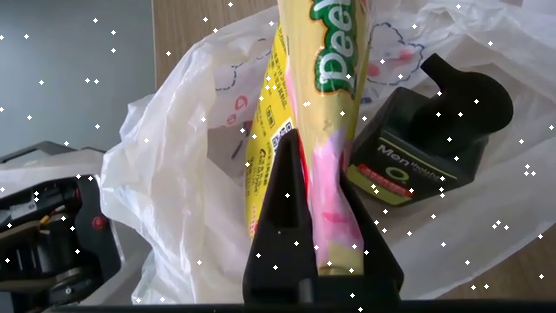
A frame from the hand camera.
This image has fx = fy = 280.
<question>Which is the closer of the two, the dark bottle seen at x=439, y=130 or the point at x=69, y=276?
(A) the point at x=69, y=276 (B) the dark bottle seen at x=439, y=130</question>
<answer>B</answer>
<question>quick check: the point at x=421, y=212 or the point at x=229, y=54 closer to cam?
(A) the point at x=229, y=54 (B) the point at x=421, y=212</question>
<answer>A</answer>
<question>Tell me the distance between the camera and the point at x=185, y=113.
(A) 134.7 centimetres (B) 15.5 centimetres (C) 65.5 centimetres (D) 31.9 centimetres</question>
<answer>B</answer>
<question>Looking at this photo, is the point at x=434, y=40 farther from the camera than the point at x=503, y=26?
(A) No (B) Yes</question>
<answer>B</answer>
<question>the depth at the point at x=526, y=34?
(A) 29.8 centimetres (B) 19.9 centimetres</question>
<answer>B</answer>
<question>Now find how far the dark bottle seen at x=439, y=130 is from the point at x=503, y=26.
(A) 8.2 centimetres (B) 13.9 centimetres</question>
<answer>B</answer>
